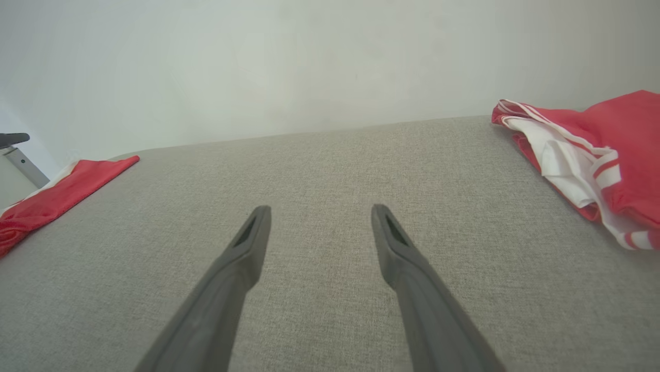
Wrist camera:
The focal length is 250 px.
Prompt: Quick one: the surface at 481,202 or the pale wall at 310,62, which is farther out from the camera? Reply in plain English. Not visible? Then just say "absent".
Response: That's the pale wall at 310,62.

Prompt: What is the distance between the camera and the surface at 102,24? Reply in plain English.
Response: Looks like 20.1 in.

Prompt: From where this photo was taken, how far away is the surface at 214,46? Reply in plain English.
Response: It's 19.1 in away.

